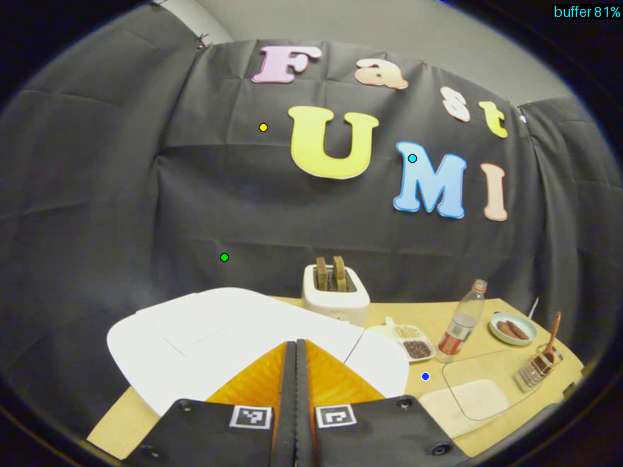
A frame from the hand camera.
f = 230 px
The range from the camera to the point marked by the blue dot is 0.347 meters.
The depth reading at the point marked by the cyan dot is 0.844 meters.
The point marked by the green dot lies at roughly 0.851 meters from the camera.
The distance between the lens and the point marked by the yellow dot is 0.817 meters.
